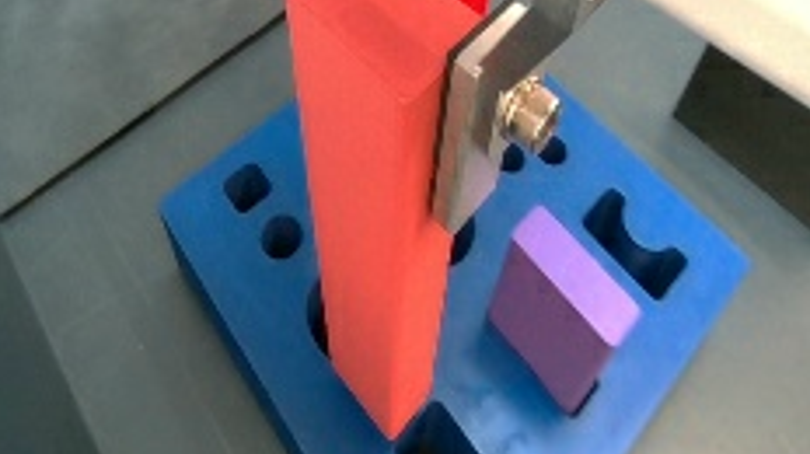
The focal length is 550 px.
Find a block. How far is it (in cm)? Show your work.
Position in the image: (553, 305)
Edges: (516, 347), (600, 263)
Apparent span = sqrt((600 - 516)^2 + (347 - 263)^2) = 119 px
Real span ≈ 5.1 cm
Depth = focal length * real span / apparent span = 550 * 5.1 / 119 = 23.6 cm
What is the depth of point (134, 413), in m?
0.299
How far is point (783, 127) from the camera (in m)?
0.350
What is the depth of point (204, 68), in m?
0.412
